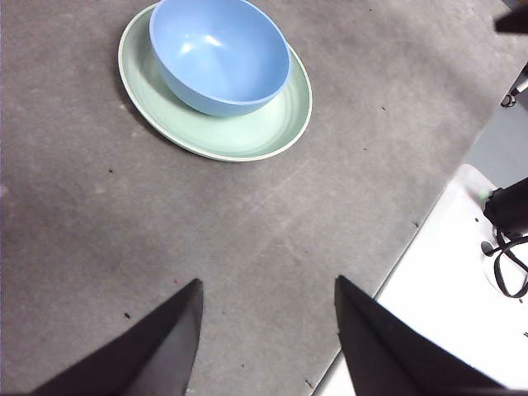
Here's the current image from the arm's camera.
The horizontal and vertical correction to target the bowl at column 219, row 54 is 0.057 meters left and 0.075 meters up.
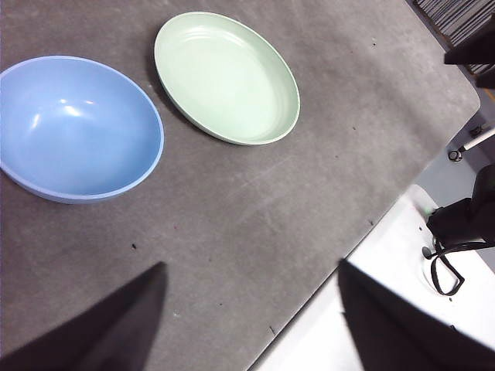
The horizontal and vertical correction to target the blue bowl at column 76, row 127 is 0.168 meters left and 0.006 meters up.
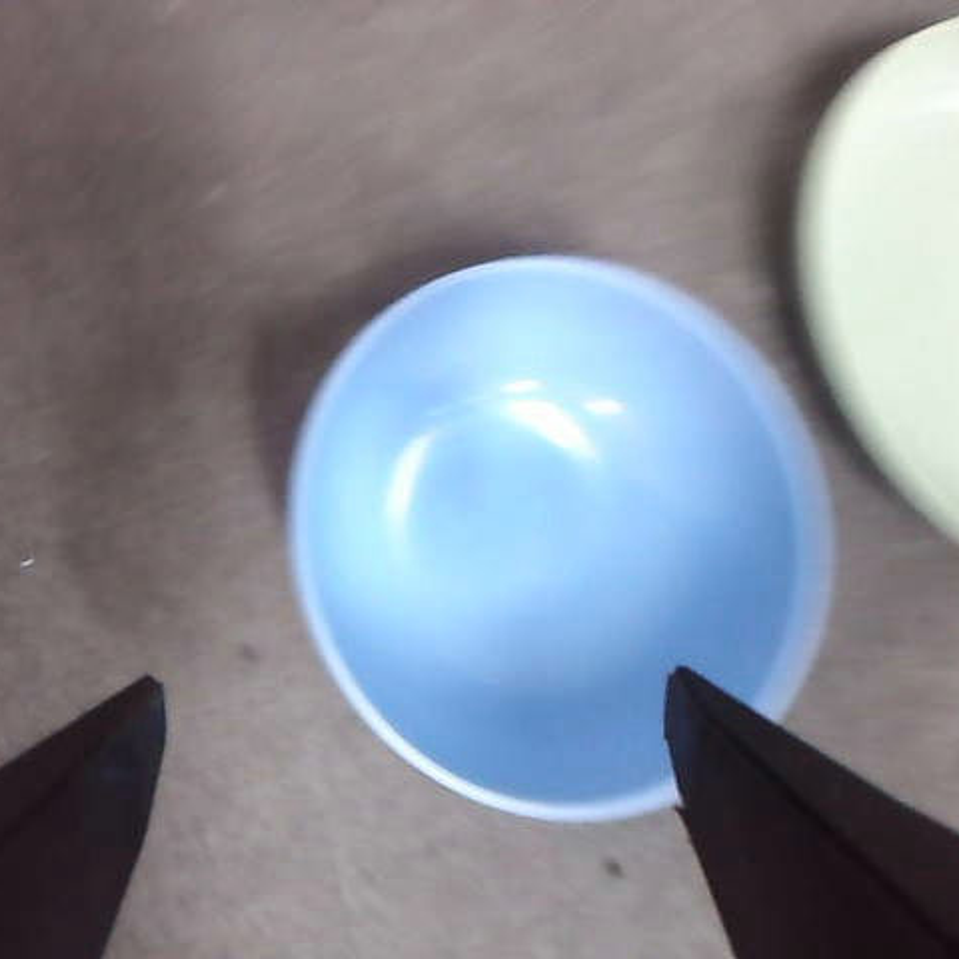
The horizontal and vertical correction to target the plate at column 944, row 282 is 0.179 meters right and 0.025 meters up.
